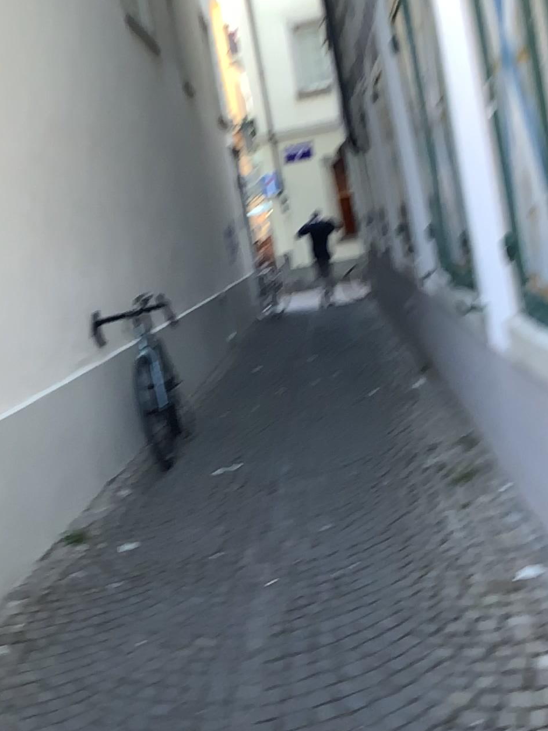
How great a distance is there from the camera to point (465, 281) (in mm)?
4113

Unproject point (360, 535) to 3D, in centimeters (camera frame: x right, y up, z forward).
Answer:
(35, -69, 382)

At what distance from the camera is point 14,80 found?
4.81 metres

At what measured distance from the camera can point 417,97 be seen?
4480 mm

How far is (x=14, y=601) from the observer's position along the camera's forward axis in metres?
3.57

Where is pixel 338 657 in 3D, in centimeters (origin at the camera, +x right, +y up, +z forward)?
(19, -85, 276)

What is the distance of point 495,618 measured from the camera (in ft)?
9.10

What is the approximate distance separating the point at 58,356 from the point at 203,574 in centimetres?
178

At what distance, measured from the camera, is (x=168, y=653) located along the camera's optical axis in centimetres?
300

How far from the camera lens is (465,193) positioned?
11.8 ft

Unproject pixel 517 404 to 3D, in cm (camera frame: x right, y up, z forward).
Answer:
(87, -14, 335)

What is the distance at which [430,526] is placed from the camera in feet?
12.3

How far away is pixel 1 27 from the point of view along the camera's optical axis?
15.4ft

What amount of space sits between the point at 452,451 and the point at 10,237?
244 cm
